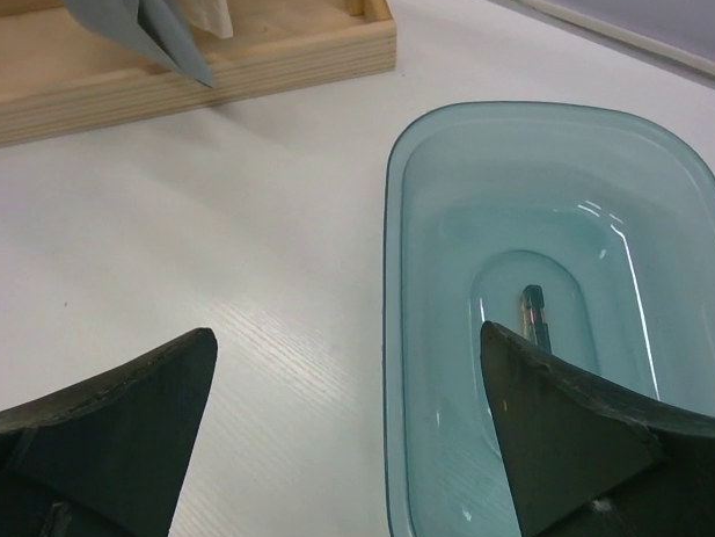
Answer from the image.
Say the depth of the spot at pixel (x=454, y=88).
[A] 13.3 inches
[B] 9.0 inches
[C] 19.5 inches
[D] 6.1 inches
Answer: C
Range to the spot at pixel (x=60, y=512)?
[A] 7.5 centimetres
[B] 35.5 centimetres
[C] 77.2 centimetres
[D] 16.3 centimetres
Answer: A
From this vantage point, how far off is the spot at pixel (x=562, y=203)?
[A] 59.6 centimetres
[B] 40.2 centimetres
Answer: B
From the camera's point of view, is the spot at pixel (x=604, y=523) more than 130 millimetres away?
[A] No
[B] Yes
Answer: A
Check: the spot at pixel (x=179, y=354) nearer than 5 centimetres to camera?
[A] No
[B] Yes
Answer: A
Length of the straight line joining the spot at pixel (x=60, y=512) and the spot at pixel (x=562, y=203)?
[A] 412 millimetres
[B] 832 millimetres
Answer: A
